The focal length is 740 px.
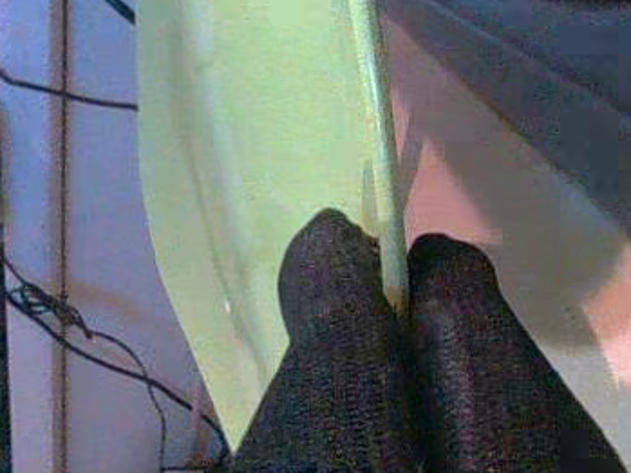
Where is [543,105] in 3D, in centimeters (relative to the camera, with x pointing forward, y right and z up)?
(19.4, 6.1, 3.5)

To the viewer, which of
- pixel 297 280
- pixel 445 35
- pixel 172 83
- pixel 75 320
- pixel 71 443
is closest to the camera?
pixel 297 280

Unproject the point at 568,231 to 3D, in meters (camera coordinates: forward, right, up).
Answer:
(0.175, 0.061, 0.001)

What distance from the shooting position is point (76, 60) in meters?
0.498

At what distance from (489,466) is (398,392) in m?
0.011

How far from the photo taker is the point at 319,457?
62 millimetres

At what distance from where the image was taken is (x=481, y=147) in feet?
0.770

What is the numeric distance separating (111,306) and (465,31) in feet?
1.318

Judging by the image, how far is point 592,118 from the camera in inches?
6.63

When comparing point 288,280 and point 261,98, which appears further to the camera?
point 261,98

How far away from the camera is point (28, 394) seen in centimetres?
60.7

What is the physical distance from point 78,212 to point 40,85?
0.099 meters

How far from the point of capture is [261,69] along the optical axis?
0.165 meters

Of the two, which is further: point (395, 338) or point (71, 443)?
point (71, 443)

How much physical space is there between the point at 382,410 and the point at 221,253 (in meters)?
0.143

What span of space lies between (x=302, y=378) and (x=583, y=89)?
0.133m

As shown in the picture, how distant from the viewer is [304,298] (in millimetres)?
81

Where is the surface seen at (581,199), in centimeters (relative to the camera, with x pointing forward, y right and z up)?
(17.0, 6.2, 0.8)

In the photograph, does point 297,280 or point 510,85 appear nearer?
point 297,280

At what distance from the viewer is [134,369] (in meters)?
0.611

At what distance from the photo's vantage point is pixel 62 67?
1.647ft

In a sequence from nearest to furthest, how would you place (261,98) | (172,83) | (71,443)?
(261,98), (172,83), (71,443)

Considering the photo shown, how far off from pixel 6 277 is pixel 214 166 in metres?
0.405
